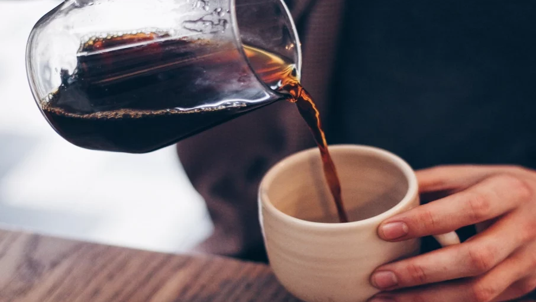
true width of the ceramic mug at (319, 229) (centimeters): 9
